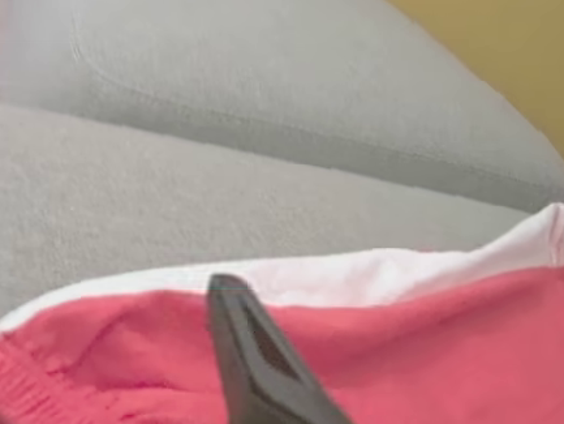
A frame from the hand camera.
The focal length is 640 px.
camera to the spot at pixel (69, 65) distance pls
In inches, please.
20.7 in

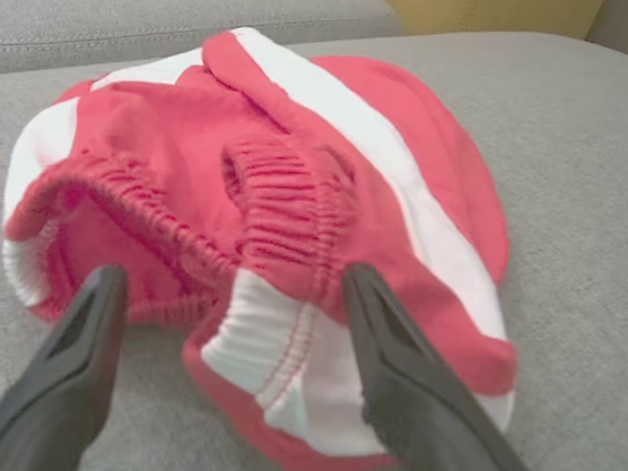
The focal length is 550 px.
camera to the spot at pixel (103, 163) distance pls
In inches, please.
4.7 in

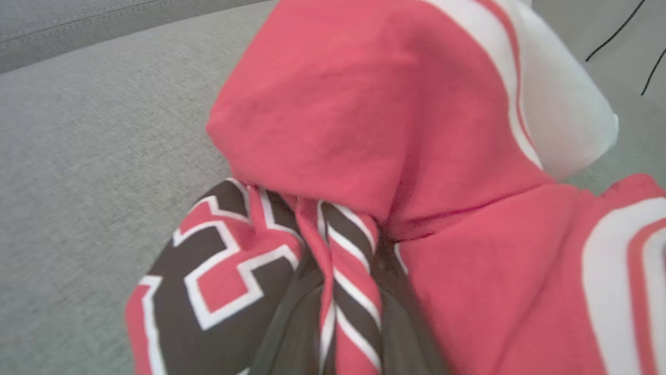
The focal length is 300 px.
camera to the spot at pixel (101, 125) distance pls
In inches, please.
6.2 in

